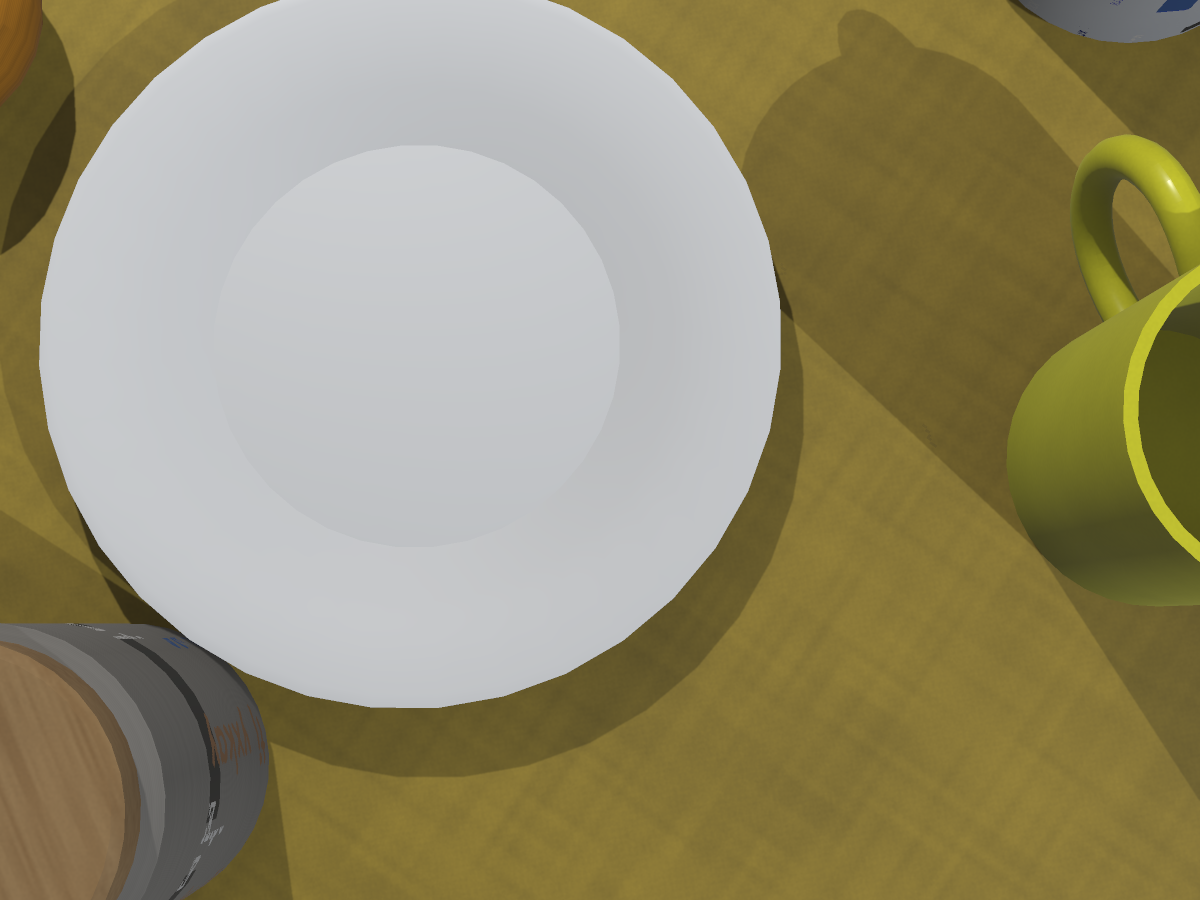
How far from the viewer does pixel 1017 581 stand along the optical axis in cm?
45.2

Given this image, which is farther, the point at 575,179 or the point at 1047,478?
the point at 575,179

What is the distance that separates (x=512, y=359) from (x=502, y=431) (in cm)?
1.9

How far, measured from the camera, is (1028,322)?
0.458m

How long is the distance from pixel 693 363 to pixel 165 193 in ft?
0.464

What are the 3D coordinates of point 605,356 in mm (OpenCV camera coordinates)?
(1, -24, 453)

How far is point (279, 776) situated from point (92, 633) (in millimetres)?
93

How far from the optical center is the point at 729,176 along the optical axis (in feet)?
1.451

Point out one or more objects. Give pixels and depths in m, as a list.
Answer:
- plate (410,345): 0.454 m

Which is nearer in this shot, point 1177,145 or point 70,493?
point 70,493

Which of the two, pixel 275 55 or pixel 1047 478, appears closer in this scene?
pixel 1047 478

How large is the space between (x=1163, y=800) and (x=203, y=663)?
242 millimetres

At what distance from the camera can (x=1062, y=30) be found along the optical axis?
1.530ft

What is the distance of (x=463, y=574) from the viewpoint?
17.49 inches

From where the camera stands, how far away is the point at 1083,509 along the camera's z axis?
1.300ft

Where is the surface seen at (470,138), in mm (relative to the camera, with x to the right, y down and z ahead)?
(-34, -81, 458)

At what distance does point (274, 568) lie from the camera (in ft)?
1.448

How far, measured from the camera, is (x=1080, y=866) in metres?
0.445
